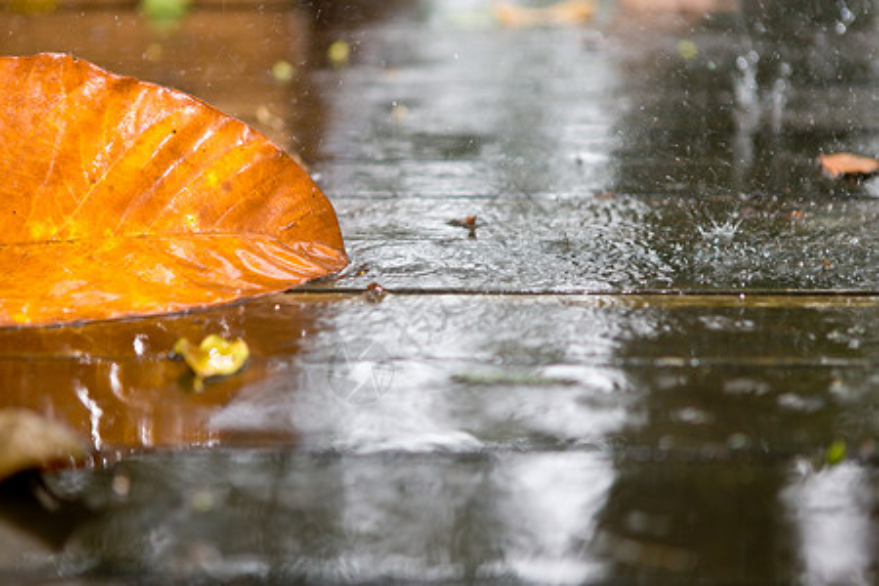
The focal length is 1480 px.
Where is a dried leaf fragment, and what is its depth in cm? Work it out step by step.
Pixel: (213, 356)
Edge pixels: (174, 352), (249, 356)
Size in pixels = √((249 − 174)² + (356 − 352)²) = 75 px
True size ≈ 2.5 cm
Depth = focal length × true size / size in pixels = 1480 × 2.5 / 75 = 49.3 cm
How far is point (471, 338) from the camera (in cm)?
51.5
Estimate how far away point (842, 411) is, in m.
0.468
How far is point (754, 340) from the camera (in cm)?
51.2
